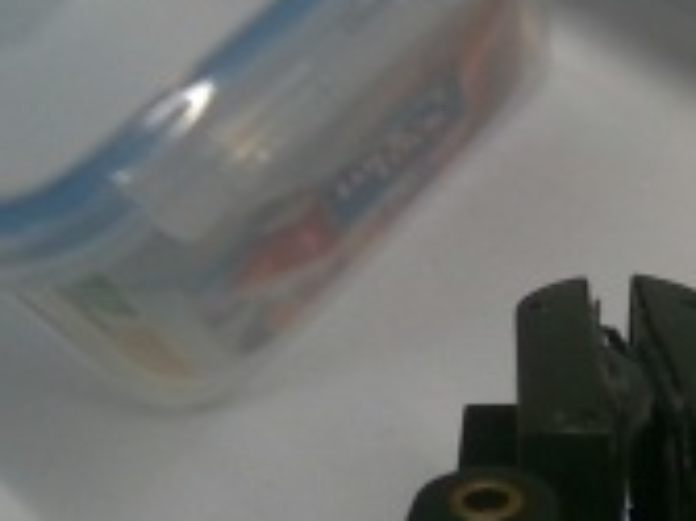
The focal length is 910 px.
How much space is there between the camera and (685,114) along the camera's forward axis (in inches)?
7.23

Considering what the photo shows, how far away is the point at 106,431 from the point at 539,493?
123 mm

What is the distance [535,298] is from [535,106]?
9.7 cm

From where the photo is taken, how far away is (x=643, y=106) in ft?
0.61

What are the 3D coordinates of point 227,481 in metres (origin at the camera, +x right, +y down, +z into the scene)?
(-0.021, 0.039, 0.166)

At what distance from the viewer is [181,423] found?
0.17 m

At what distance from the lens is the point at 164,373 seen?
0.580 ft

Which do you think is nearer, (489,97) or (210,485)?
(210,485)

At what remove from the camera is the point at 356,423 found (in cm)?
16.6

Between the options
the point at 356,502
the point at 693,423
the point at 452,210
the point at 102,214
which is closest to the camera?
the point at 693,423

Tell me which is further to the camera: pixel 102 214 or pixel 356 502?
pixel 356 502

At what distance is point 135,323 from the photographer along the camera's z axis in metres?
0.16

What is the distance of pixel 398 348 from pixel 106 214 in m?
0.07

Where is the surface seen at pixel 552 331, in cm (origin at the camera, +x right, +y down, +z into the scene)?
(2.2, 0.7, 9.3)

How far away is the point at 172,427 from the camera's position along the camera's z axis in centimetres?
17.4

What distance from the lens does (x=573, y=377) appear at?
8.4 cm

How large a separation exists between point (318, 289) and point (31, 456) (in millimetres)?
60

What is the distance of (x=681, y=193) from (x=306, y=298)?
0.253ft

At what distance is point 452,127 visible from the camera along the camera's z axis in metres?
0.19

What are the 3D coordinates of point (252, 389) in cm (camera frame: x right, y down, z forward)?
(-1.7, 2.4, 17.5)

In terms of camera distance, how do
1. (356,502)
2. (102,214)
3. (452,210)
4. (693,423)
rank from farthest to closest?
(452,210) → (356,502) → (102,214) → (693,423)

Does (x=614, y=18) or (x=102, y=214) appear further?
(x=614, y=18)
